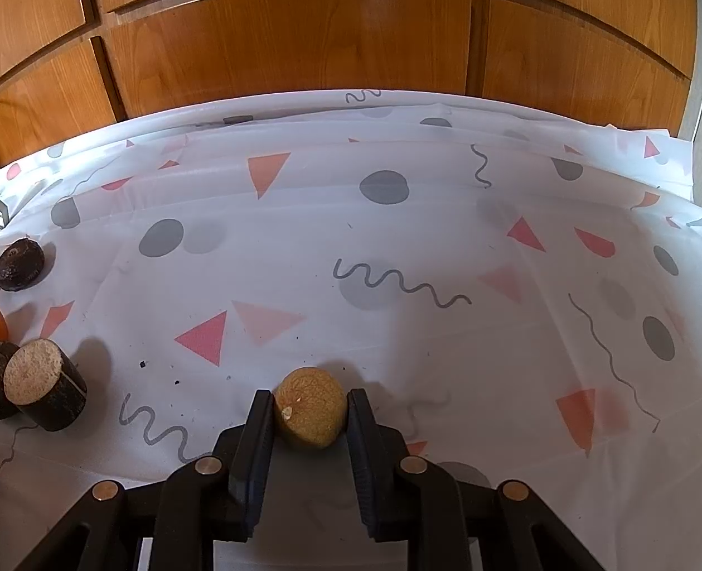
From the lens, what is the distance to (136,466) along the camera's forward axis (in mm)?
96

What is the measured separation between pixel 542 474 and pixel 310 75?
35.6 centimetres

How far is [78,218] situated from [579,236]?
353mm

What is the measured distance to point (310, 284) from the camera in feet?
0.535

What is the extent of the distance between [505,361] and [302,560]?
0.358 feet

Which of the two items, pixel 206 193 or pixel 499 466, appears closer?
pixel 499 466

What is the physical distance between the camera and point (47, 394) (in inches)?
3.54

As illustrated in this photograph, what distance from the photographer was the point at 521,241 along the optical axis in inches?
7.33

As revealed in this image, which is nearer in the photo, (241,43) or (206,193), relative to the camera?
(206,193)

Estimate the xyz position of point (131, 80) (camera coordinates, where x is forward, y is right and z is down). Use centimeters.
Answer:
(26.6, -22.6, -23.0)

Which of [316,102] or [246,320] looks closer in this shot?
[246,320]

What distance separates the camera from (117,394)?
0.382 feet

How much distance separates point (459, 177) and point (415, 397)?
5.73 inches

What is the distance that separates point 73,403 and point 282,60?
33.0cm

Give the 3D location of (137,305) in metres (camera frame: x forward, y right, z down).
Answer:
(0.152, -0.109, 0.009)

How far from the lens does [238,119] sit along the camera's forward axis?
301mm

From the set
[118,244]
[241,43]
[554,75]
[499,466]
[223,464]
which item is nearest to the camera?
[223,464]

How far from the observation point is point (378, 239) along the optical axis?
18.3 cm

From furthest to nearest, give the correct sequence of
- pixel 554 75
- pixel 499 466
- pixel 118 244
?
1. pixel 554 75
2. pixel 118 244
3. pixel 499 466

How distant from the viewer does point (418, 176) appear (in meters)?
0.206

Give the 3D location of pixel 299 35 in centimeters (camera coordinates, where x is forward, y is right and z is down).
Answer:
(26.4, -4.0, -24.2)

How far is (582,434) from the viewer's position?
10.8 cm

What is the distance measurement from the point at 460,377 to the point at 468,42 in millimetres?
325
